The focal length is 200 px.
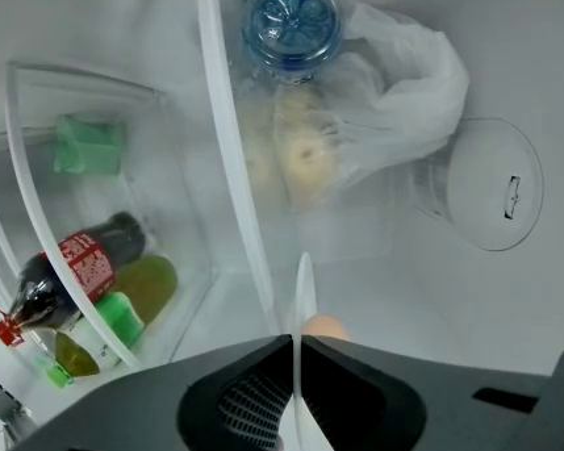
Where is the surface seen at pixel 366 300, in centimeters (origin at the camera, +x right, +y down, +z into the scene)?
(13.9, 12.5, 30.0)

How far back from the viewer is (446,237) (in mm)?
207

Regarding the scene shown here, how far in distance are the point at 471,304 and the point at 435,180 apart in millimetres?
155

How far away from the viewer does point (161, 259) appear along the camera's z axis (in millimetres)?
389

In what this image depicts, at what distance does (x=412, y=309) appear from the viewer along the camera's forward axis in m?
0.25

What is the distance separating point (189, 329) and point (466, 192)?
43.9 centimetres

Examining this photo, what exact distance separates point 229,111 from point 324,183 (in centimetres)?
19.1

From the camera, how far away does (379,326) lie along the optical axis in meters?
0.25

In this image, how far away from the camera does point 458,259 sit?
0.19m

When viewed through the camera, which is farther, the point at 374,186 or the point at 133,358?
the point at 374,186

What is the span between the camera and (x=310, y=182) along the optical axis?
0.824 feet

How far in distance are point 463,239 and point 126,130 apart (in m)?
0.59

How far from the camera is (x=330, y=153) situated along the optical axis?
0.744 feet

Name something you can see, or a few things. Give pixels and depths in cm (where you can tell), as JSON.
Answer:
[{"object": "white plastic bag", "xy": [412, 75], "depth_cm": 11.7}, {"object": "white plate", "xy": [303, 299]}, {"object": "clear shelf", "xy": [228, 101]}, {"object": "blue-capped bottle", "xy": [289, 23]}]

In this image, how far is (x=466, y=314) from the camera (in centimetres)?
16.8

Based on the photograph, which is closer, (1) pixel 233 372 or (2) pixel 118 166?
(1) pixel 233 372

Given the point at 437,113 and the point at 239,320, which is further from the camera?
the point at 239,320

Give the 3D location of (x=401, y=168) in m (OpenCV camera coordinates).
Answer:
(0.191, -0.094, 0.284)
